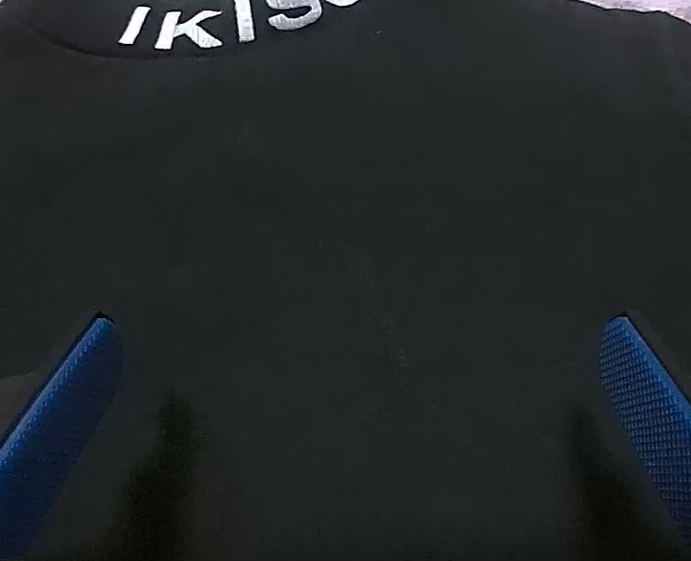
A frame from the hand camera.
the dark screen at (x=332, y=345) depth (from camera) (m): Not in view
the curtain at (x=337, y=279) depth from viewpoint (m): No curtain in this image
black sweatshirt pixel: (x=357, y=219)
